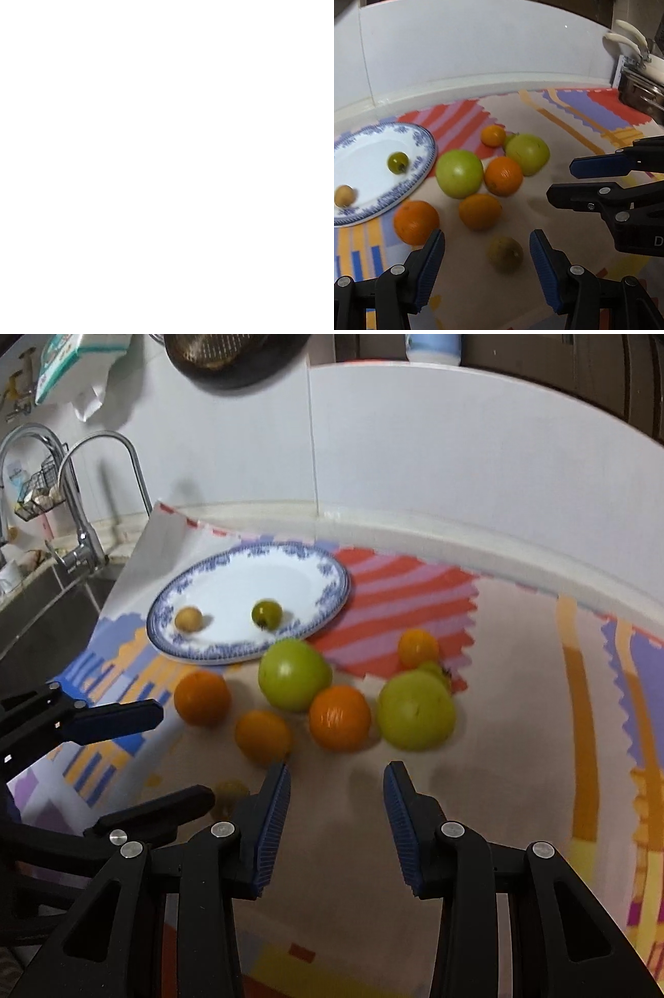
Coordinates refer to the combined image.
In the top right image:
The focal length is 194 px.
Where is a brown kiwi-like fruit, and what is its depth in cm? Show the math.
Position in the image: (505, 254)
Edges: (486, 255), (523, 255)
Size in pixels = 523 - 486 = 37 px
Real size: about 2.9 cm
Depth = focal length * real size / size in pixels = 194 * 2.9 / 37 = 15.2 cm
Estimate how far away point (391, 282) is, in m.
0.06
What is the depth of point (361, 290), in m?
0.06
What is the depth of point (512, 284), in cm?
14.1
